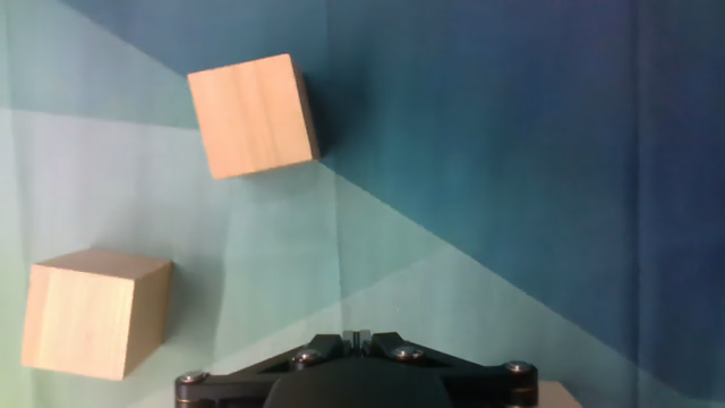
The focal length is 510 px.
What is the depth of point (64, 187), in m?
0.346
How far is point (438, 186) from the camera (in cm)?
34.9
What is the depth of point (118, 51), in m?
0.338
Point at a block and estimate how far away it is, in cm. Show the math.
Location: (99, 289)
Edge pixels: (86, 375), (105, 251)
Span in the image = √((105 - 86)² + (375 - 251)²) = 125 px
Physical span ≈ 7.8 cm
Distance from the camera = focal length · physical span / span in the image = 510 · 7.8 / 125 = 31.8 cm
